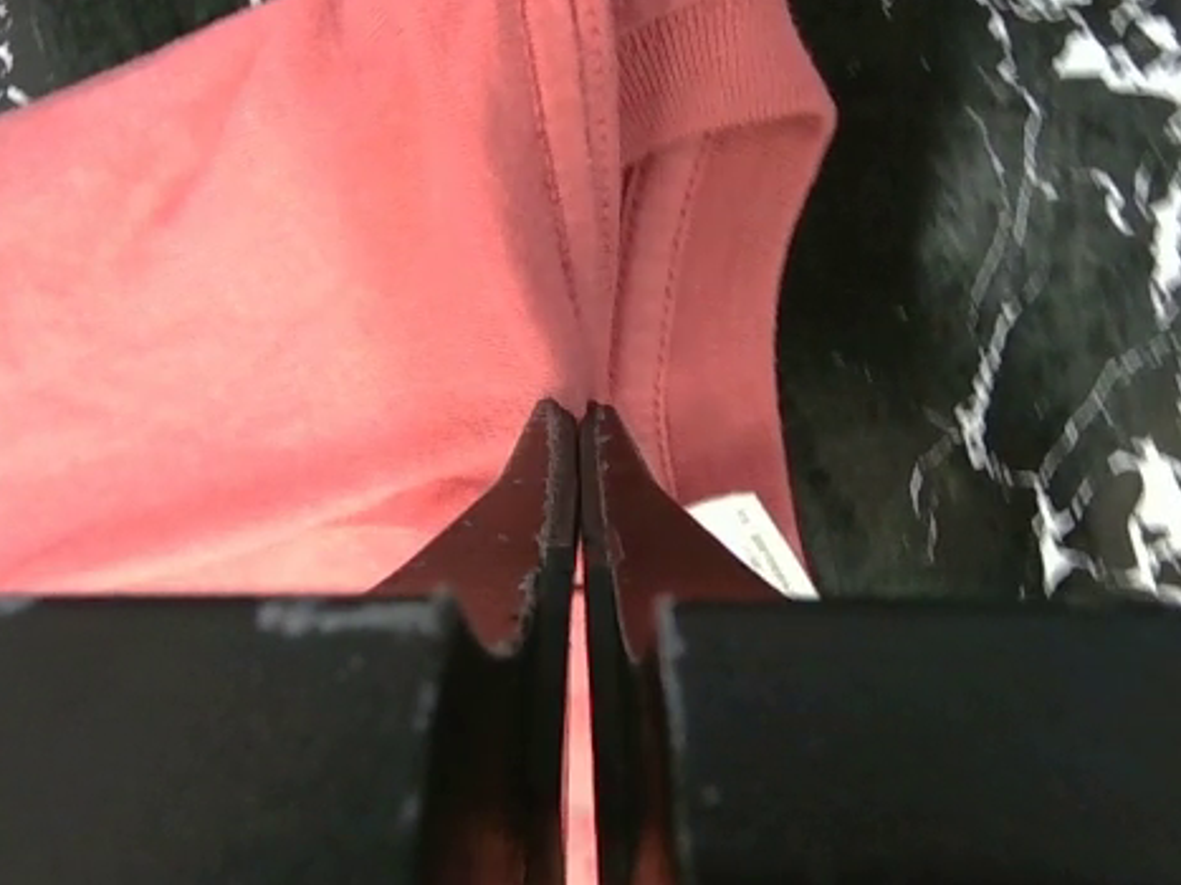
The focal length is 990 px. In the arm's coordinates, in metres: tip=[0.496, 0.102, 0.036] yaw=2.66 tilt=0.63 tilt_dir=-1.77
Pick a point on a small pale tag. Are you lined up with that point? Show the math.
Small pale tag: at (739, 522)
Where the gripper would land if lowered straight down: (603, 380)
Gap right in the image: about 0.024 m
Gap up in the image: about -0.016 m
Image right, in the arm's axes = (cos(yaw), sin(yaw)) = (cos(2.66), sin(2.66)) = (-0.886, 0.463)
Image up, in the arm's axes = (-sin(yaw), cos(yaw)) = (-0.463, -0.886)
Move = gap right * image right + gap up * image up = 0.024 * (-0.886, 0.463) + (-0.016) * (-0.463, -0.886) = (-0.014, 0.025) m
Goal = tip + move = (0.496, 0.102) + (-0.014, 0.025) = (0.482, 0.127) m
Length of the move = sqrt((-0.014)^2 + 0.025^2) = 0.029 m
Lined up (within 0.02 m)? 0.029 >= 0.02, so no
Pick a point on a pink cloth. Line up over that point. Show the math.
Pink cloth: at (216, 319)
Where the gripper would land if lowered straight down: (603, 380)
Gap right in the image: about -0.064 m
Gap up in the image: about 0.012 m
Image right, in the arm's axes = (cos(yaw), sin(yaw)) = (cos(2.66), sin(2.66)) = (-0.886, 0.463)
Image up, in the arm's axes = (-sin(yaw), cos(yaw)) = (-0.463, -0.886)
Move = gap right * image right + gap up * image up = -0.064 * (-0.886, 0.463) + 0.012 * (-0.463, -0.886) = (0.051, -0.040) m
Goal = tip + move = (0.496, 0.102) + (0.051, -0.040) = (0.547, 0.062) m
Length of the move = sqrt(0.051^2 + (-0.040)^2) = 0.065 m
Lined up before moving (within 0.02 m)? 0.065 >= 0.02, so no
